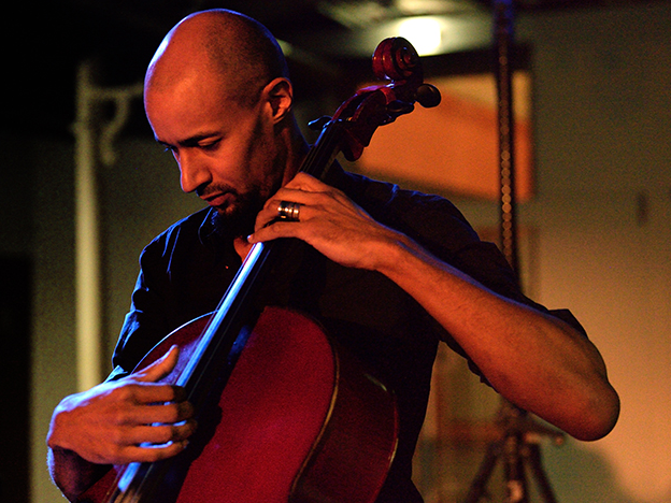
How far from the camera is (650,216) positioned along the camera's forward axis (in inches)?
170

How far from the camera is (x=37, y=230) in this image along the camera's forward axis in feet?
17.4

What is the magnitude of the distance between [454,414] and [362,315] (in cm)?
358

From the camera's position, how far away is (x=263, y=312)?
3.64 ft

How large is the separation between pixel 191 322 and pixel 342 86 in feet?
12.3

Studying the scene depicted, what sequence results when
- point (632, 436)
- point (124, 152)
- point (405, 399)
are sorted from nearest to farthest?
point (405, 399) < point (632, 436) < point (124, 152)

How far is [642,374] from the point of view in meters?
4.25

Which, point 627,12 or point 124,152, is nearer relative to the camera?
point 627,12

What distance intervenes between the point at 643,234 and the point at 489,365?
3.53m

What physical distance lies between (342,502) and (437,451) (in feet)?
12.3

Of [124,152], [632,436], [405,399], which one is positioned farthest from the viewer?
[124,152]

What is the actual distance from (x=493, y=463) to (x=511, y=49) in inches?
43.2

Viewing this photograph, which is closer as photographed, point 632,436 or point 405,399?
point 405,399

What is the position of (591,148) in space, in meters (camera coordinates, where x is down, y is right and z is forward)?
(-0.51, 1.27, 4.42)

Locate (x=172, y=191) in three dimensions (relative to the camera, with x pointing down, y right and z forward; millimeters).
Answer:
(-344, -938, 5017)

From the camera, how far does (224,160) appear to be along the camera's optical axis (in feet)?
4.07

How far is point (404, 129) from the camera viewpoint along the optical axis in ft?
16.6

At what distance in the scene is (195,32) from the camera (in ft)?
4.14

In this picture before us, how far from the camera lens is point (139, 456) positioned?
1.01 meters

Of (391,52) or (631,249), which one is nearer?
(391,52)

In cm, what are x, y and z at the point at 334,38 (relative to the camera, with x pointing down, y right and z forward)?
(-116, 0, 475)

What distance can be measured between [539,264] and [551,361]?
353 cm

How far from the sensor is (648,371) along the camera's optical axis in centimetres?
424
